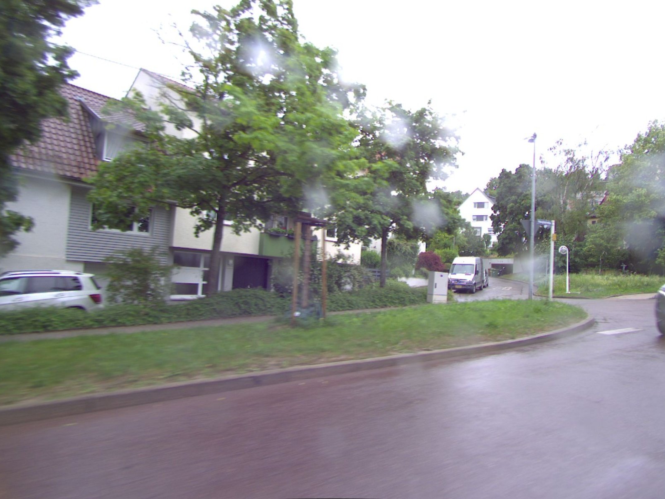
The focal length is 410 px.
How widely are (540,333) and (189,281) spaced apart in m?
18.4

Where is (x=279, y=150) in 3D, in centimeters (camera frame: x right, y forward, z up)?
(-98, 765, 177)

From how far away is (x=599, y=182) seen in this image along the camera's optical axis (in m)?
42.9

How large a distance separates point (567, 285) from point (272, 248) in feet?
66.4

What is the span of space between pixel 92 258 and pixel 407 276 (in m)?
21.2

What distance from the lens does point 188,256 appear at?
22.5 meters

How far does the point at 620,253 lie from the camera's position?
44356mm

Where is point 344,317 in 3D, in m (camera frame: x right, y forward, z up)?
(0.24, 7.92, -1.27)

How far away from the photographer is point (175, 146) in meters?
11.3

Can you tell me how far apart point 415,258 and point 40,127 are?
30.9 meters

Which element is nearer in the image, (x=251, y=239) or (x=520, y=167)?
(x=251, y=239)

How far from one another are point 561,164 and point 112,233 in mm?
43856

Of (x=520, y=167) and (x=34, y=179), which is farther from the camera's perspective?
(x=520, y=167)

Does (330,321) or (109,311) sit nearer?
(330,321)

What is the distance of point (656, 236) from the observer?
3555cm

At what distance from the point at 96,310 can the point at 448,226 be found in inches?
478

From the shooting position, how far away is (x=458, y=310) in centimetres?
911

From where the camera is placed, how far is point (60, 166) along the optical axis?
47.3 ft

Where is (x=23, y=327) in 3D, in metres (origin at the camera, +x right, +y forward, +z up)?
(-6.53, 8.64, -1.58)

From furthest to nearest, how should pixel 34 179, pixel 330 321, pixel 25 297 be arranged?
1. pixel 34 179
2. pixel 25 297
3. pixel 330 321

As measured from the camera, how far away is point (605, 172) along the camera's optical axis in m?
42.2

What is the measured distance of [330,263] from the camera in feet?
49.2

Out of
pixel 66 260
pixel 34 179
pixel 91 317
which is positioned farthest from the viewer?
pixel 66 260
